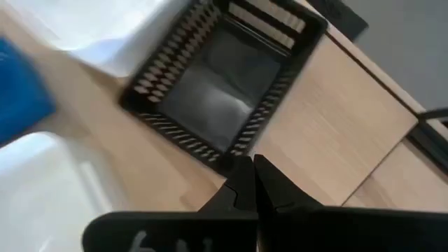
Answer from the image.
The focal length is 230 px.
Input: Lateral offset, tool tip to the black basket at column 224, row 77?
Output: 1.4 cm left.
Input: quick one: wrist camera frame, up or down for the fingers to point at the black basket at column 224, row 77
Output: Up.
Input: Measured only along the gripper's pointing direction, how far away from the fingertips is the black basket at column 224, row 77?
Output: 17.8 cm.
